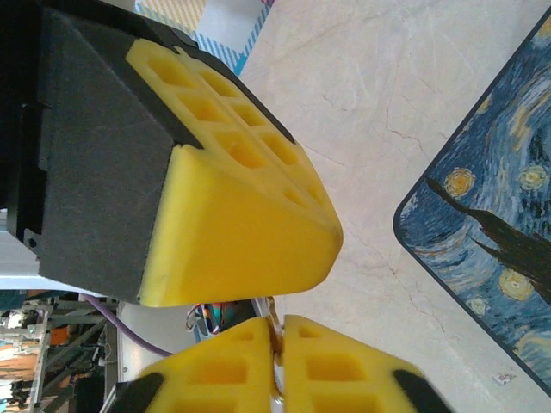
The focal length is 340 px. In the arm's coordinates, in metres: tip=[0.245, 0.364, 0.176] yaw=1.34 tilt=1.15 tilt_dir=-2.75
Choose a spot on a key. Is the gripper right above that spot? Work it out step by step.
Key: at (274, 331)
Going straight down, the gripper lands at: (513, 335)
Error right in the picture ≈ 0.011 m, after correcting for the viewing angle (in raw pixels, the point is left of the landing spot)
Error up in the picture ≈ 0.001 m
Picture right, in the arm's axes = (cos(yaw), sin(yaw)) = (cos(1.34), sin(1.34)) = (0.229, 0.973)
Picture up, in the arm's axes = (-sin(yaw), cos(yaw)) = (-0.973, 0.229)
Move = error right × picture right + error up × picture up = 0.011 × (0.229, 0.973) + 0.001 × (-0.973, 0.229) = (0.002, 0.011) m
New position = tip + move = (0.245, 0.364) + (0.002, 0.011) = (0.247, 0.375) m
Length of the move = √(0.002² + 0.011²) = 0.011 m
Lined up (within 0.02 m)? 0.011 < 0.02, so yes
